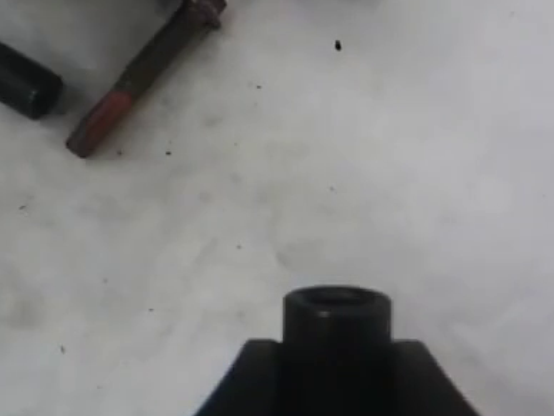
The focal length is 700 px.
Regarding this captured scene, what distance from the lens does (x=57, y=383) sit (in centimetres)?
24.5

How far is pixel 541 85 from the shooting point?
0.836 ft

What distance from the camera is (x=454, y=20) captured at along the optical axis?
258 millimetres

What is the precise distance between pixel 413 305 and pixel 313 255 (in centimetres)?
4.0

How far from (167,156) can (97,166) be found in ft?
0.08

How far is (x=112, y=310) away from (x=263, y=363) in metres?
0.15

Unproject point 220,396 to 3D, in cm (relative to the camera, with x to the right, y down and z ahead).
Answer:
(-0.7, 2.5, 9.6)

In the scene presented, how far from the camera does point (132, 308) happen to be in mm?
247

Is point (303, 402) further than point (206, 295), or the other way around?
point (206, 295)

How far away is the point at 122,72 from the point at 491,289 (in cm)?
15.4

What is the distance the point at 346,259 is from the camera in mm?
248

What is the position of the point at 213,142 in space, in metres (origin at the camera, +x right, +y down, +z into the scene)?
(-0.023, -0.024, 0.254)

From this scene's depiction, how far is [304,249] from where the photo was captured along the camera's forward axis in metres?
0.25

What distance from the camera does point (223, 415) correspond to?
9.1 centimetres

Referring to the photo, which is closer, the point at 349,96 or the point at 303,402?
the point at 303,402

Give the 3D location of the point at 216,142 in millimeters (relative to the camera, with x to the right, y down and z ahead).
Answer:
(-22, -24, 254)

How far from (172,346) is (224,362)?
1.9cm

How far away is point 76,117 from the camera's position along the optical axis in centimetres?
25.5

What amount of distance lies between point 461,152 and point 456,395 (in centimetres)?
16.8

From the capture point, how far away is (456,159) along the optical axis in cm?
25.2

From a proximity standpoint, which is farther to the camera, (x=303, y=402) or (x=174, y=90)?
(x=174, y=90)
